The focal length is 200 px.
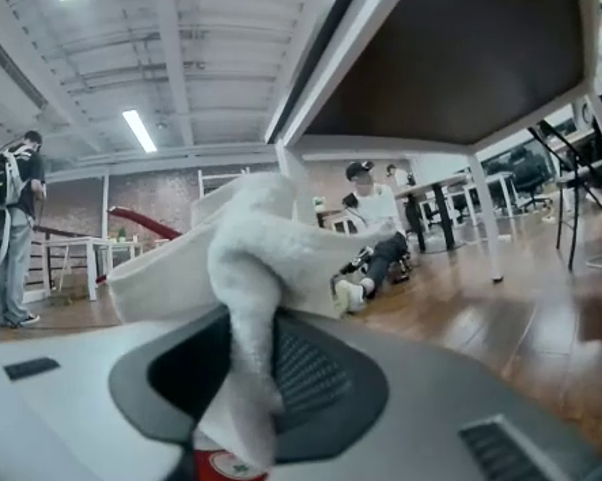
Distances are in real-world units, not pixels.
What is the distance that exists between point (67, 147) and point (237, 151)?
3.656 m

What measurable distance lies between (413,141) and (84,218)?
16.807 ft

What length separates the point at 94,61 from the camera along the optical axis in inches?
40.92

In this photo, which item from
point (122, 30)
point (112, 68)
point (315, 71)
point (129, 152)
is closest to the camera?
point (315, 71)

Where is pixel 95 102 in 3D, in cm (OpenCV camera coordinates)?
(-297.0, -195.1, 161.0)

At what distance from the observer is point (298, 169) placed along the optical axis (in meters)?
0.420

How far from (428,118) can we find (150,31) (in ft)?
8.979

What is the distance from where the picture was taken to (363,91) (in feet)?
1.124

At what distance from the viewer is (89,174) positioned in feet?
8.709

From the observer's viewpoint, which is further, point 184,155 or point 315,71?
point 184,155

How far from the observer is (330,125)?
474 millimetres

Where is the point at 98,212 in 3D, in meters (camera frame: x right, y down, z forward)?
(-3.994, -0.380, 2.845)

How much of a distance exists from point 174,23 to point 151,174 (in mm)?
3097

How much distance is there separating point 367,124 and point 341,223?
415.7cm

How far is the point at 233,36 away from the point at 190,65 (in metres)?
0.709

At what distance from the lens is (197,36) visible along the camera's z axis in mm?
1396

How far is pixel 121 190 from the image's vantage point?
119.66 inches

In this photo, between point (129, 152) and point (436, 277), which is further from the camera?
point (129, 152)

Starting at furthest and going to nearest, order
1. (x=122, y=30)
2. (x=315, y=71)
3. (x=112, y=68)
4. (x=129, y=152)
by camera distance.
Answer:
(x=129, y=152), (x=112, y=68), (x=122, y=30), (x=315, y=71)

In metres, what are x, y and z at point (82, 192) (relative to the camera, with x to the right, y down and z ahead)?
(-4.430, -0.790, 2.644)

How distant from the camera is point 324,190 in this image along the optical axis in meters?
4.814

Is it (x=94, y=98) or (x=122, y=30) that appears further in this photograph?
(x=94, y=98)

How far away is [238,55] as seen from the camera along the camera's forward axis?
6.128ft
